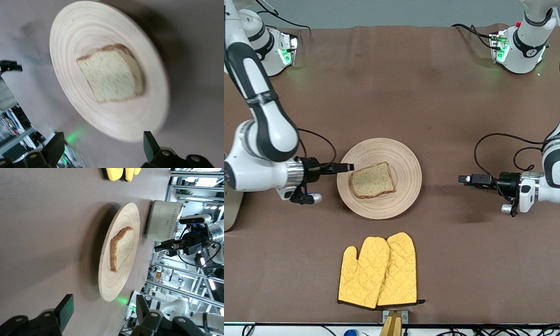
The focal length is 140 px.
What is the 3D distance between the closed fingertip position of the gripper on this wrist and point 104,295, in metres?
0.197

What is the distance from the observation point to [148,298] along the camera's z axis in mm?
965

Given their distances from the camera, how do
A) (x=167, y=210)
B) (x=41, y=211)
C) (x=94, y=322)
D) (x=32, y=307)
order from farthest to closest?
(x=167, y=210)
(x=94, y=322)
(x=32, y=307)
(x=41, y=211)

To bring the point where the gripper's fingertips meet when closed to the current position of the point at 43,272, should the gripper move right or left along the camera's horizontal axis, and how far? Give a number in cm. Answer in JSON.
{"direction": "left", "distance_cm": 9.8}

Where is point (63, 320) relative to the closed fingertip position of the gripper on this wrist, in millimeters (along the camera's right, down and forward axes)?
(-36, 0, -40)

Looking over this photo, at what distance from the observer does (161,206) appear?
79.4 centimetres

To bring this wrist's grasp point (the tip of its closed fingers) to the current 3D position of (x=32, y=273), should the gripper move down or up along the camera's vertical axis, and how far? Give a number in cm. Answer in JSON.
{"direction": "up", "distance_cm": 3.4}

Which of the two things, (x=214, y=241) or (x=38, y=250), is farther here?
(x=214, y=241)

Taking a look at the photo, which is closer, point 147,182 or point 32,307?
point 32,307

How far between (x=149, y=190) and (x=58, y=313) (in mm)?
738

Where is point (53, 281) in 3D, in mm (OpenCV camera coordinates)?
(-103, 48, 235)

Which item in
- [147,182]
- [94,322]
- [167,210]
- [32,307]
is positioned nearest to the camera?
[32,307]

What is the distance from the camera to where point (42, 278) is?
0.211 metres

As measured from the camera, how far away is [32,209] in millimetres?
168

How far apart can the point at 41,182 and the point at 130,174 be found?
0.259 metres

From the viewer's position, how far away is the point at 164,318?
0.117m

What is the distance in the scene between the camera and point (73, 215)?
0.783 ft

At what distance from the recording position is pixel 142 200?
2.091ft

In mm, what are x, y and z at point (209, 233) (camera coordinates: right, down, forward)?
(355, -76, 494)

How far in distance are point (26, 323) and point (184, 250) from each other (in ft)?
1.646

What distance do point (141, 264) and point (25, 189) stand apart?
958 millimetres

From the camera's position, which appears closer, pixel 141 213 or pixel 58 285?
pixel 58 285

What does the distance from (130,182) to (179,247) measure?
0.958ft

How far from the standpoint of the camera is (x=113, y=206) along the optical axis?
37.2cm

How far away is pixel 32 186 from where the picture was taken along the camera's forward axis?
0.162 meters

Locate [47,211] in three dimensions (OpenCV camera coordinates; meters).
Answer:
(-0.092, -0.059, 0.190)

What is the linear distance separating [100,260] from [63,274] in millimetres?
79
